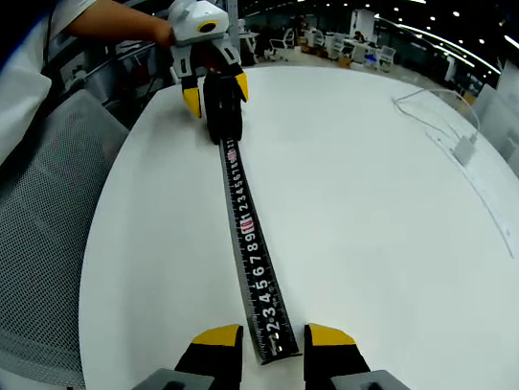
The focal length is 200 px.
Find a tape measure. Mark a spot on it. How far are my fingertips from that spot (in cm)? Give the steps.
Where the fingertips would meet: at (279, 316), depth ≈ 12.5 cm
Tape measure: at (269, 325), depth ≈ 11.9 cm
Forward = object depth - fingertip depth = 11.9 - 12.5 = -0.6 cm
Right of the fingertips ≈ -0.6 cm
Down from the fingertips ≈ 0.4 cm
Total distance = √(forward² + right² + down²) = √((-0.6)² + (-0.6)² + 0.4²) = 0.9 cm
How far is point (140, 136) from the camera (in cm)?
26.0
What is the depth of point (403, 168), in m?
0.225
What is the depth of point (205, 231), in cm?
17.1
